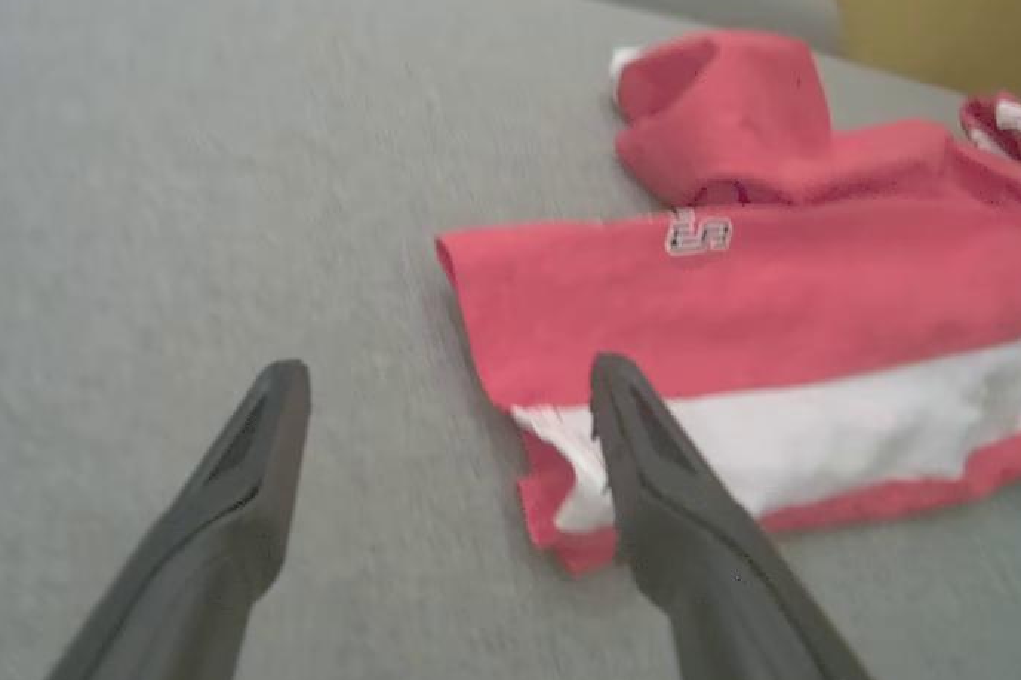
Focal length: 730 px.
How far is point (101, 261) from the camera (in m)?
0.195
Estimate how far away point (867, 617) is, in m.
0.207
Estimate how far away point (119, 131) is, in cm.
22.6
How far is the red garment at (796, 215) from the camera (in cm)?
25.7
